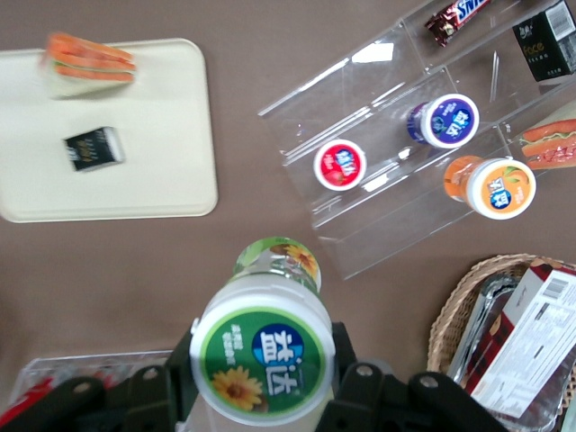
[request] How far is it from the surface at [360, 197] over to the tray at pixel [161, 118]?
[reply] Approx. 335 mm
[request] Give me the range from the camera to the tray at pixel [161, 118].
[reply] Approx. 540 mm
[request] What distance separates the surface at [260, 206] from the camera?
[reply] Approx. 562 mm
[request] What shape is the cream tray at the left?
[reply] It is rectangular with rounded corners.
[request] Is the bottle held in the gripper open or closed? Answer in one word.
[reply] Closed
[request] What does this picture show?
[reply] A robot gripper holds a green-labelled bottle with a white cap above a brown surface with packaged foods, a cream tray, a clear plastic holder and a wicker basket.
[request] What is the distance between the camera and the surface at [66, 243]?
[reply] Approx. 596 mm
